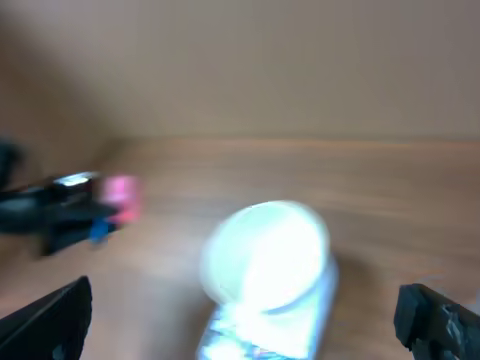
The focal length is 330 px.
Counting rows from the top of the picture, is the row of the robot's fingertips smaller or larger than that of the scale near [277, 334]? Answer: smaller
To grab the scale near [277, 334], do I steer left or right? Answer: right
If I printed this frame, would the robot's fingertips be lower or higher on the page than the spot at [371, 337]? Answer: higher
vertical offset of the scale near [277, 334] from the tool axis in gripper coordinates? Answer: down 30.6 cm
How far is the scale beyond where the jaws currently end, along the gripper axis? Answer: about 24.3 cm
